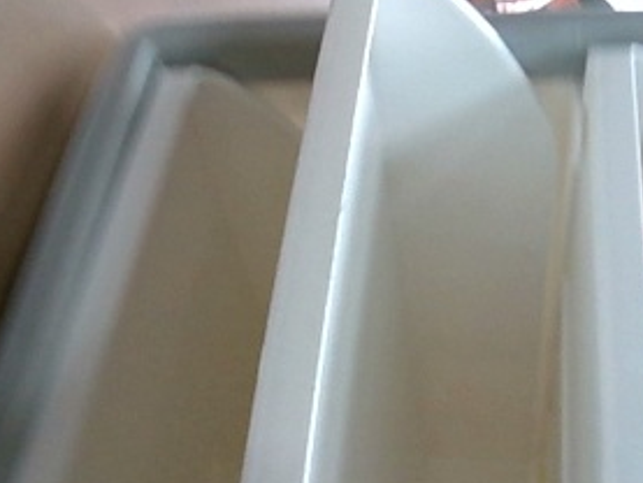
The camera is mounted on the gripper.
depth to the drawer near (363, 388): 0.234 metres
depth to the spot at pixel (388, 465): 0.259 metres
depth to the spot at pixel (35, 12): 0.242 metres
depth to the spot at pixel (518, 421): 0.318 metres
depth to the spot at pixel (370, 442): 0.239 metres
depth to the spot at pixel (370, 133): 0.239 metres
